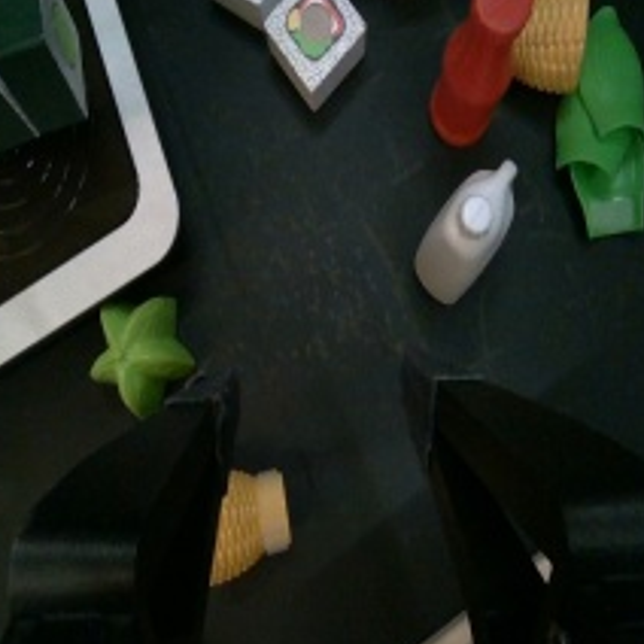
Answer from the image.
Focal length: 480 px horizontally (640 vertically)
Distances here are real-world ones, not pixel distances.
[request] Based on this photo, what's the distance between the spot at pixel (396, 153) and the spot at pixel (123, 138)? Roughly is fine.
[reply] 0.15 m.
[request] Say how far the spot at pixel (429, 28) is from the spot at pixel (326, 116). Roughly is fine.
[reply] 0.07 m.
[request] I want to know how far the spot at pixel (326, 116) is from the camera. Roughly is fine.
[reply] 0.28 m.
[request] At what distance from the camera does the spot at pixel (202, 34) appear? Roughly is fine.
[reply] 0.29 m.
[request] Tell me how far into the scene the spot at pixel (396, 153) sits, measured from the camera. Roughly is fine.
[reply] 0.27 m.
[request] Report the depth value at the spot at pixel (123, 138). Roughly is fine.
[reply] 0.25 m.
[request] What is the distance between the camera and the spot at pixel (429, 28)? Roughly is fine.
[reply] 0.28 m.
